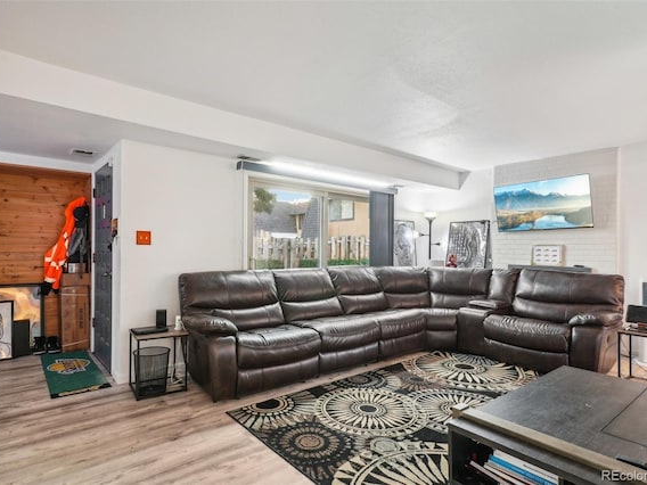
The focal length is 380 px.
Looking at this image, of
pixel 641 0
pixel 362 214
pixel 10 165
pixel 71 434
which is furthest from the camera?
pixel 362 214

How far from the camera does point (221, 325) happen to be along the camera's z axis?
308 centimetres

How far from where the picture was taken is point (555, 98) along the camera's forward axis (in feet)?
10.7

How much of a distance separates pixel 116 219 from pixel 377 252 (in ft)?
12.4

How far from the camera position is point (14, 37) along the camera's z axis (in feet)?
7.25

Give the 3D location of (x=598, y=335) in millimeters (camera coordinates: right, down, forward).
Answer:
(2603, 880, 3662)

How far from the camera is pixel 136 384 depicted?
3.11m

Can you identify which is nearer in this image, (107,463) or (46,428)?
(107,463)

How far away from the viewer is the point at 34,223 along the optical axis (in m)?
4.53

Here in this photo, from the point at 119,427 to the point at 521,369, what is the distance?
3759mm

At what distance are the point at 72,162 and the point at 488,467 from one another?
16.5 ft

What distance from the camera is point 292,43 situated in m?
2.31

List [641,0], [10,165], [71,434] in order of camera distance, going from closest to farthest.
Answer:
[641,0] < [71,434] < [10,165]

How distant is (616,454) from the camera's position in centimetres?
157

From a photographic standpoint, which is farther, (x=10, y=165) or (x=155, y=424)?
(x=10, y=165)

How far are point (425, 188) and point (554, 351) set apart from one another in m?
3.26

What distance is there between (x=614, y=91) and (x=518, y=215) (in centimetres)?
253

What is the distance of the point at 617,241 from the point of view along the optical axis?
4.74 meters

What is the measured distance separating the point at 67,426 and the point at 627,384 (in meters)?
3.72

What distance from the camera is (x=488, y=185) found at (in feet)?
20.2

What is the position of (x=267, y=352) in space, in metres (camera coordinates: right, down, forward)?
(-0.48, 0.92, 3.15)

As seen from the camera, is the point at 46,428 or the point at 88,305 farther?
the point at 88,305

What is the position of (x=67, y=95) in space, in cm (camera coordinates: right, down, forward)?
(-182, -105, 262)
